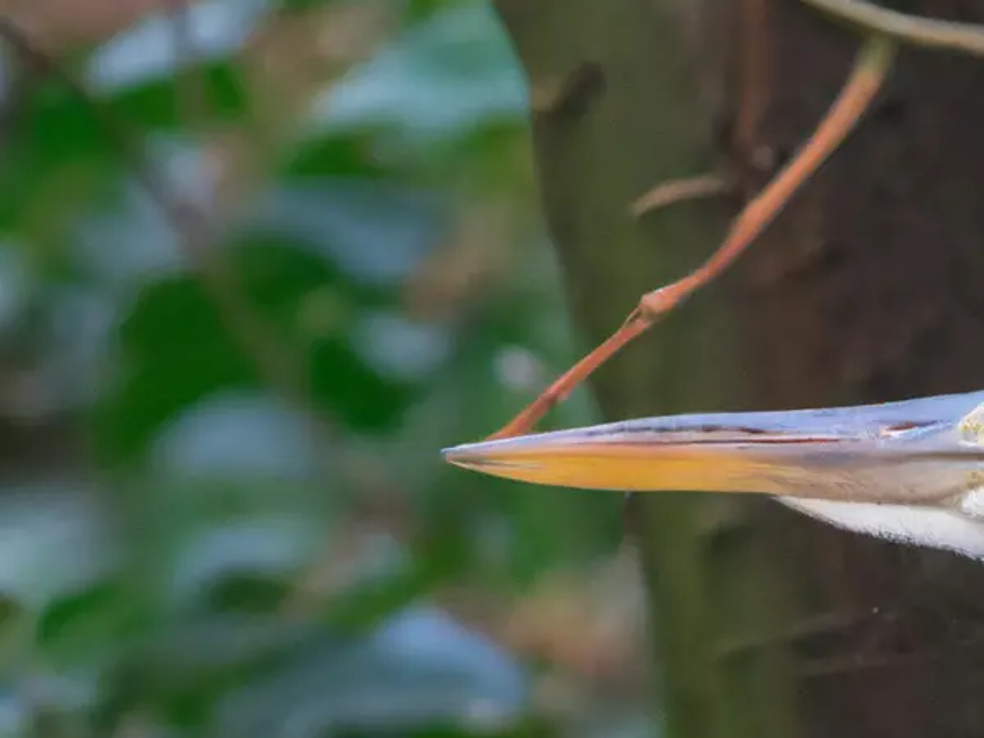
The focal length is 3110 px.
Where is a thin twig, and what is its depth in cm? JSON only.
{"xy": [737, 235], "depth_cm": 71.9}
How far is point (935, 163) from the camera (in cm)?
83.7
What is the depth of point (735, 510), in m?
0.86
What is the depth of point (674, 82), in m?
0.84
